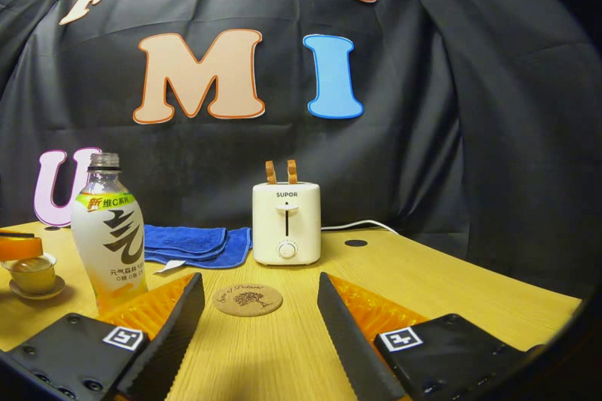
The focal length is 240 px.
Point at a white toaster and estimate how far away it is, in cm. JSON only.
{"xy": [284, 203], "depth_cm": 41.0}
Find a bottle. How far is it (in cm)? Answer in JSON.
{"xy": [105, 210], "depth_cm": 15.3}
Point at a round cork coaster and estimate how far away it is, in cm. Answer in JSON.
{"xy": [244, 300], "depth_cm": 27.9}
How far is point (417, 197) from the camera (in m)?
0.575
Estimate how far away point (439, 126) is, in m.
0.559
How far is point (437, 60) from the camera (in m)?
0.580
